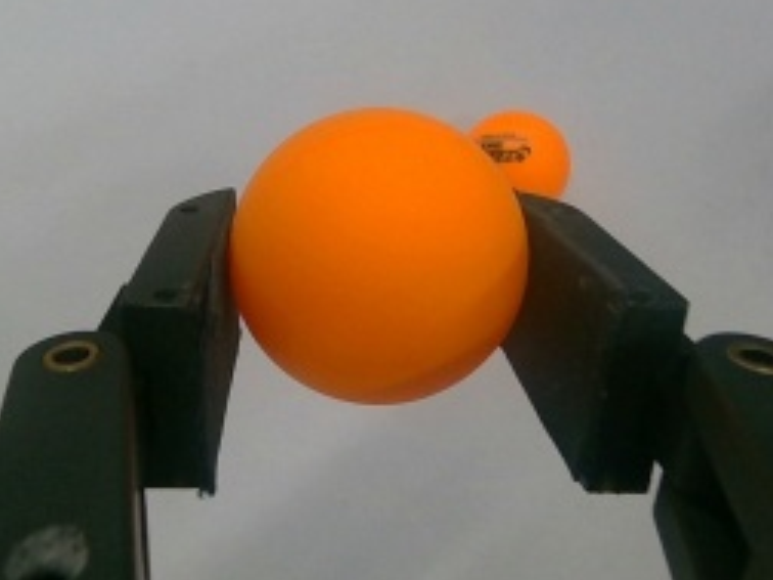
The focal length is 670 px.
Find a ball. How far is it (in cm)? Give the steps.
Position in the image: (523, 142)
Endpoints: (499, 115), (561, 191)
Size in the image = sqrt((561 - 499)^2 + (191 - 115)^2) = 98 px
Real size ≈ 3.4 cm
Depth = focal length * real size / size in the image = 670 * 3.4 / 98 = 23.2 cm
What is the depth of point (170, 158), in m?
0.252
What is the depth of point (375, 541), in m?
0.195
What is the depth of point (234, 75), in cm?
27.6
